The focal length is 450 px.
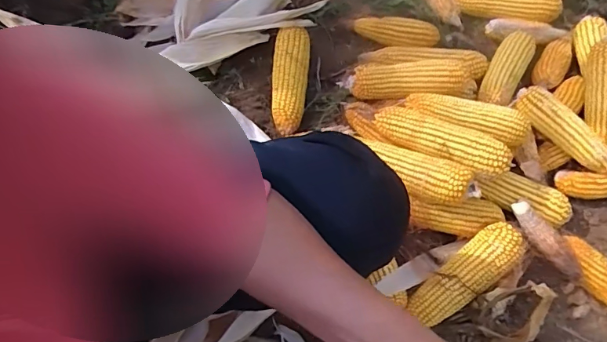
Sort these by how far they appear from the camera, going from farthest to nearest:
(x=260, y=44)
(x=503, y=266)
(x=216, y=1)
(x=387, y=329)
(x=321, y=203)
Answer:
(x=216, y=1) → (x=260, y=44) → (x=503, y=266) → (x=321, y=203) → (x=387, y=329)

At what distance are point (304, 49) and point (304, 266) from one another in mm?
545

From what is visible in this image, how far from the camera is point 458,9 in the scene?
0.901 m

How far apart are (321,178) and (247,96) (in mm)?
460

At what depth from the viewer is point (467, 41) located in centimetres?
89.2

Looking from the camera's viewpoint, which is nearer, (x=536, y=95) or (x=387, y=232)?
(x=387, y=232)

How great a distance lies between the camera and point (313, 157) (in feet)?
1.311

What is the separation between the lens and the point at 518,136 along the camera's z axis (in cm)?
73.0

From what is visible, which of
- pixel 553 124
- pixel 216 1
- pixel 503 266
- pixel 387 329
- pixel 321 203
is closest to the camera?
pixel 387 329

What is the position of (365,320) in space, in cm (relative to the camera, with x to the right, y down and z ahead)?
(4.4, 10.6, 31.8)

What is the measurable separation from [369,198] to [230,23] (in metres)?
0.552

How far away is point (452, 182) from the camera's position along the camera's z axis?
0.643 m

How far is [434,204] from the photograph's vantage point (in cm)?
68.9

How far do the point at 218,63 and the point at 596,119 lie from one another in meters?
0.667

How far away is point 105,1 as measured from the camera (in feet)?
3.324

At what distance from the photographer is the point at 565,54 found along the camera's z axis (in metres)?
0.851

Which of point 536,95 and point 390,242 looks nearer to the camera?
point 390,242

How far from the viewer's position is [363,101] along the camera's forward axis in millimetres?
756

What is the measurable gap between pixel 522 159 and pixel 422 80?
0.224 meters

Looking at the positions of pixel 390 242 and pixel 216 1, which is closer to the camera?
pixel 390 242

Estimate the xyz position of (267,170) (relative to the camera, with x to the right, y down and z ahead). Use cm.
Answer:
(-3.1, 0.0, 39.2)

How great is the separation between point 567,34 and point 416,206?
0.503m

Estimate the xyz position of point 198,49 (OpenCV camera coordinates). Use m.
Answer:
(-0.196, -0.227, 0.836)
